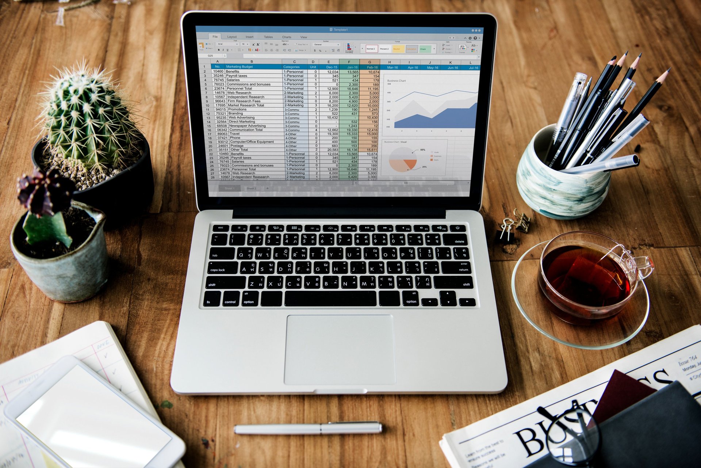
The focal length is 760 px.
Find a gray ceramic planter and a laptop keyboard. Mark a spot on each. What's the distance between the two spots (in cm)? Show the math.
Gray ceramic planter: pixel (71, 265), depth ≈ 73.2 cm
Laptop keyboard: pixel (337, 266), depth ≈ 78.4 cm
Gap across the image ≈ 25.7 cm
Depth gap = 78.4 − 73.2 = 5.2 cm
Distance = √(gap across the image² + depth gap²) = √(25.7² + 5.2²) = 26.2 cm
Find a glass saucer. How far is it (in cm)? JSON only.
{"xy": [563, 328], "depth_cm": 76.9}
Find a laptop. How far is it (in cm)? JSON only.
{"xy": [338, 205], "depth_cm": 82.7}
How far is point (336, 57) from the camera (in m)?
0.770
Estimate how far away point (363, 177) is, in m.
0.818
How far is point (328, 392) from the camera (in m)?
0.723
